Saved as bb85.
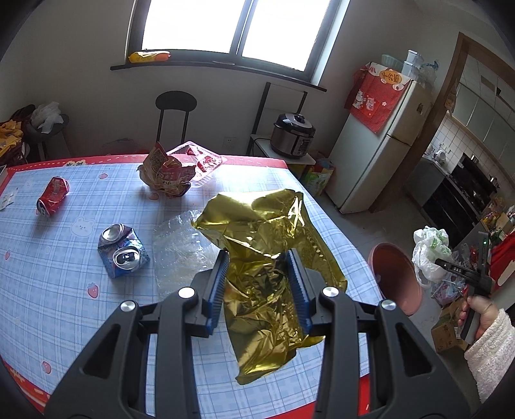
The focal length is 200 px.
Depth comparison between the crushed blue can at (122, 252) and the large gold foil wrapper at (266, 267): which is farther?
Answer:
crushed blue can
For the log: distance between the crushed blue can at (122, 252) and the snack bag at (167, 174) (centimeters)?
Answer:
16
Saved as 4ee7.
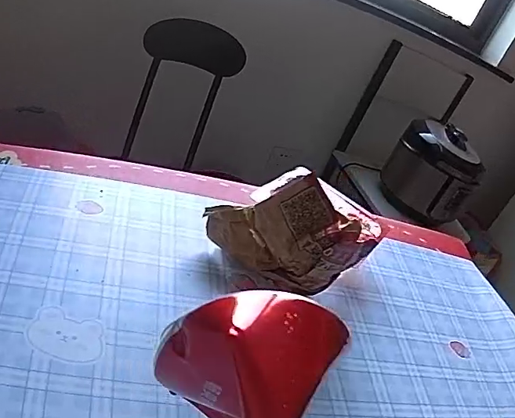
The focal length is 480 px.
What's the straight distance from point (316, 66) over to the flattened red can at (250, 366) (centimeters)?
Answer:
141
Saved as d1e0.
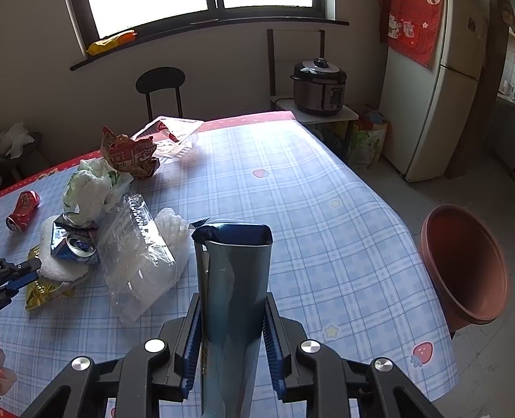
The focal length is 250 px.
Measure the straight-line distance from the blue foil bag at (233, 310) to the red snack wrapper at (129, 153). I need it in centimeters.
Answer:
36
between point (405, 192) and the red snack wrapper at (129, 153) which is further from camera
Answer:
point (405, 192)
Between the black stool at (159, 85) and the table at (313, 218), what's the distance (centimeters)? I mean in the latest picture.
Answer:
101
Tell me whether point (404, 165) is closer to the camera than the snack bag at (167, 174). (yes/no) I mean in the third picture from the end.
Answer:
No.
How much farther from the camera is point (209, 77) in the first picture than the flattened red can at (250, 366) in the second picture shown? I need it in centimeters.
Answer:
93
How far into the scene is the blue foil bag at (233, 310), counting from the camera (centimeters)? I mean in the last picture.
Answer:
9
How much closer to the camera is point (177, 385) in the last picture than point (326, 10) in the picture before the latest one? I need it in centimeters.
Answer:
124
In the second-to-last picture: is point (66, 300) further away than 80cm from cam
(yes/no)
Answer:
No.
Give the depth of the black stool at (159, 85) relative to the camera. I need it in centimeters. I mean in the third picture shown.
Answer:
99
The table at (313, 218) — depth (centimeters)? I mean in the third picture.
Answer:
36
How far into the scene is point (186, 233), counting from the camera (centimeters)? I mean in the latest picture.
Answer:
30
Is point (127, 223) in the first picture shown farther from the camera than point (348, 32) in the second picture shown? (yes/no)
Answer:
No.
